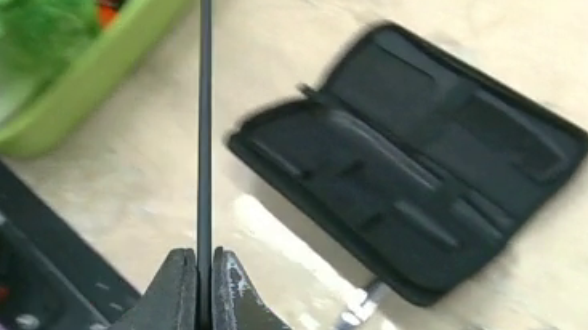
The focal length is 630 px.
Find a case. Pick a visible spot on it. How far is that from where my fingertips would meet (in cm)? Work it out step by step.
Where the fingertips would meet: pixel (205, 265), depth ≈ 14.9 cm
Case: pixel (417, 159), depth ≈ 51.8 cm
Ahead = object depth - fingertip depth = 51.8 - 14.9 = 36.9 cm
Right of the fingertips ≈ 17.1 cm
Down from the fingertips ≈ -4.2 cm
Total distance = √(ahead² + right² + down²) = √(36.9² + 17.1² + (-4.2)²) = 40.9 cm
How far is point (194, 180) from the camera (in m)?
0.585
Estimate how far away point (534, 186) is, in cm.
47.6
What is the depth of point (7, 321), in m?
0.568
